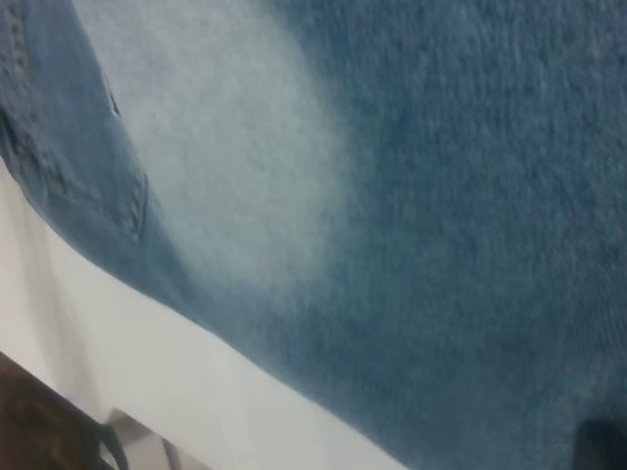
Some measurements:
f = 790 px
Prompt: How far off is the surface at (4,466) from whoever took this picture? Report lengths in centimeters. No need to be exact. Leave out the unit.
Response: 181

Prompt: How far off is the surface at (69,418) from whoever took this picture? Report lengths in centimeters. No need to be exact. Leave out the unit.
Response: 192

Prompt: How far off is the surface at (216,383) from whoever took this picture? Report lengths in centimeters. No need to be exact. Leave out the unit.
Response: 33

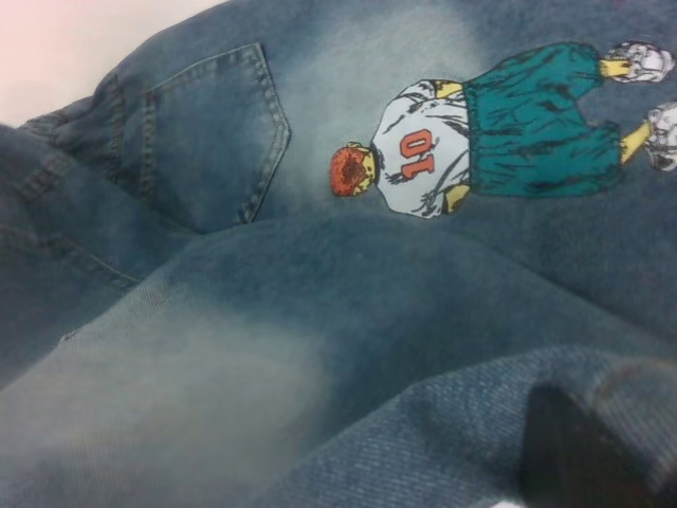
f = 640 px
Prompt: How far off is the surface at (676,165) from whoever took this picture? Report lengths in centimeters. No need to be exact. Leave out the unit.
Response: 25

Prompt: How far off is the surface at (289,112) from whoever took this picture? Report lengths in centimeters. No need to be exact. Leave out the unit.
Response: 36

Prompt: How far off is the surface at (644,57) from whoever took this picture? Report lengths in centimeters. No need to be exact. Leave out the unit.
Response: 27

